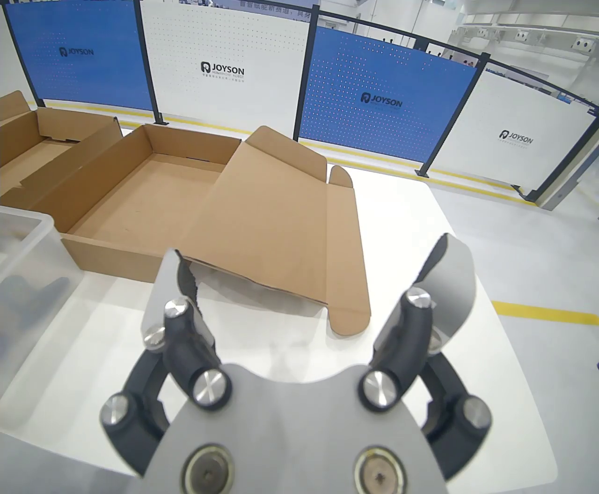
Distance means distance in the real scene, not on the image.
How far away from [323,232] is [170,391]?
29.9 cm

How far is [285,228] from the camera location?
0.361 meters

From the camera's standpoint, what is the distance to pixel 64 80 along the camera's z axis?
2.125 m

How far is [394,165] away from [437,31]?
4.719 ft

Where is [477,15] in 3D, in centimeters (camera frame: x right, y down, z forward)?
(193.2, -241.0, 213.7)

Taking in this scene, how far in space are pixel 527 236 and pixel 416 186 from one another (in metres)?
2.271

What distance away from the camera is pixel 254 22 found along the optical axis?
173.9 centimetres

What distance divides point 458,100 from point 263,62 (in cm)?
181.1

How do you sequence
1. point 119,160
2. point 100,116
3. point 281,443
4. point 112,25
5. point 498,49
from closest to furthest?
point 281,443 < point 119,160 < point 100,116 < point 112,25 < point 498,49

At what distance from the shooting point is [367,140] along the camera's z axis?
7.767 ft

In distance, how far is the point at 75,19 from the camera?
5.616 ft

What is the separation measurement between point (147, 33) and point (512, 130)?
354.7 cm

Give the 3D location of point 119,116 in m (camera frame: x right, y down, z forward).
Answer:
(-1.963, -1.329, 2.324)

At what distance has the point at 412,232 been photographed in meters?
0.453

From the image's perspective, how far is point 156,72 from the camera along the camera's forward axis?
204.8 cm

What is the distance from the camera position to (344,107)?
215.3 centimetres

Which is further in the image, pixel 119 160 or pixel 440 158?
pixel 440 158

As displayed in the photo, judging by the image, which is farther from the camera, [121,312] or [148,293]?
[148,293]

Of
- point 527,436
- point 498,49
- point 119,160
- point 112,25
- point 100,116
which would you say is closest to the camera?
point 527,436

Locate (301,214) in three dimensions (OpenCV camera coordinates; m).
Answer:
(0.006, -0.040, 0.395)

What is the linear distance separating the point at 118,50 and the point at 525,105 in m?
3.840

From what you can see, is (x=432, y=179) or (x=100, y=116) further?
(x=432, y=179)

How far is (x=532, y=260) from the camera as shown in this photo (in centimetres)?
172.2
